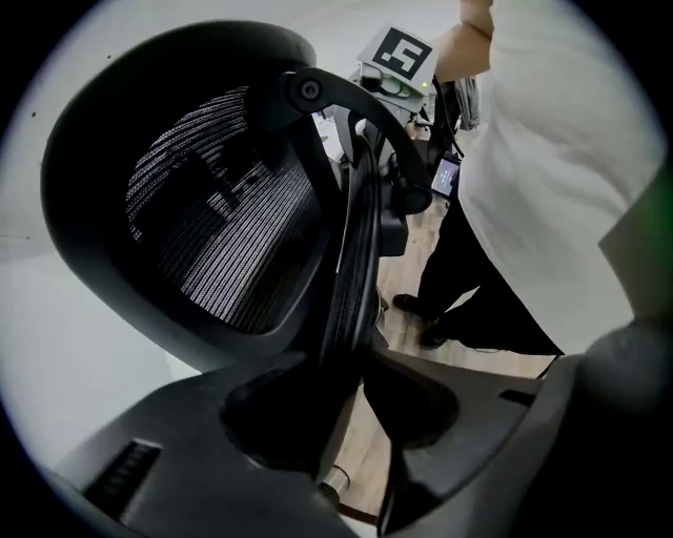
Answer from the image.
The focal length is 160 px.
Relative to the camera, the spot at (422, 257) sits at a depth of 1.28 m.
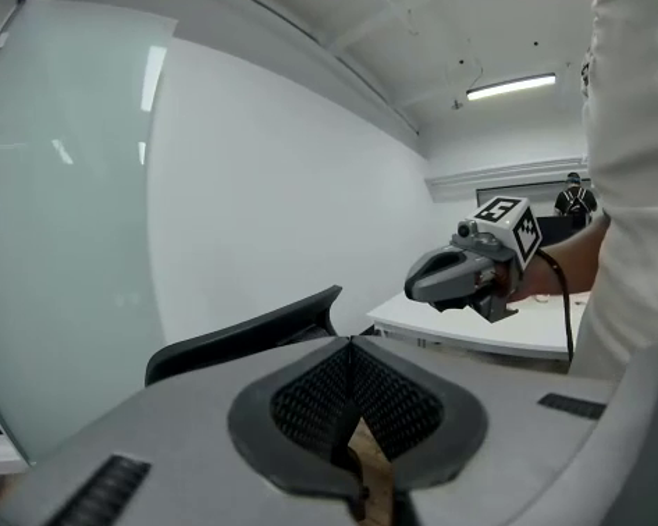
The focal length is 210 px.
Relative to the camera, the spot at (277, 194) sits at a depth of 1.58 m.
